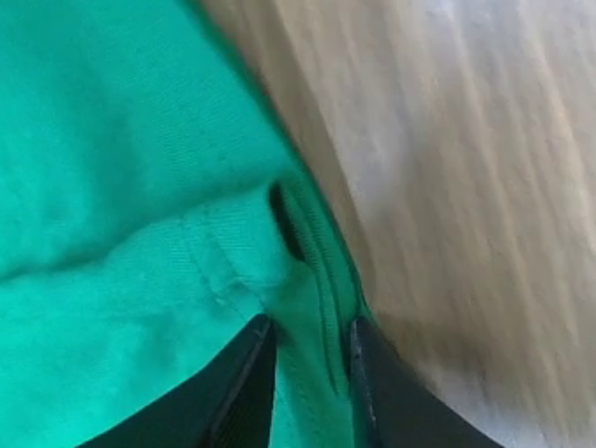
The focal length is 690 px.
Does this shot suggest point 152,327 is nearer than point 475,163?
No

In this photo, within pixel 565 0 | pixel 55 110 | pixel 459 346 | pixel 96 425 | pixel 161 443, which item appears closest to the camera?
pixel 161 443

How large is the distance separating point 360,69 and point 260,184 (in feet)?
0.103

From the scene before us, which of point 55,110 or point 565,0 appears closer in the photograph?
point 565,0

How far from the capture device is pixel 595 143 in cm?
12.3

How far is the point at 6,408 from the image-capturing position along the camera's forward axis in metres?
0.198

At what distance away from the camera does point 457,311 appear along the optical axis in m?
0.141

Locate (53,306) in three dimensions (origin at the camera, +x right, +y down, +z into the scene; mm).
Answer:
(-61, 21, 177)

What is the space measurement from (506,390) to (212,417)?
74 millimetres

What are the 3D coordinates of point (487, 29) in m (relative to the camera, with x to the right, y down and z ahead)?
(0.035, -0.036, 0.126)

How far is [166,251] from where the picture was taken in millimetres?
157

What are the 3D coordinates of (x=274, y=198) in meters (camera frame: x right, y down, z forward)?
(-0.005, -0.005, 0.146)

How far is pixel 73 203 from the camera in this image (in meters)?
0.169

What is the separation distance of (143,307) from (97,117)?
0.149 ft

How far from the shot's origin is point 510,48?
12.5cm

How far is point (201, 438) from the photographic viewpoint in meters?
0.083

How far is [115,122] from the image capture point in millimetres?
159

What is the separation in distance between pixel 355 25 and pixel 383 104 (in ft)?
0.054

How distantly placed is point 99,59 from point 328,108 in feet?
0.174

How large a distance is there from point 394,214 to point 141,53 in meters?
0.064

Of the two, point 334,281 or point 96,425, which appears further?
point 96,425

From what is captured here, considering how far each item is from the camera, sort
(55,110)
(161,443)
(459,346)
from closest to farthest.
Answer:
1. (161,443)
2. (459,346)
3. (55,110)

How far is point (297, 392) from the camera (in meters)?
0.155
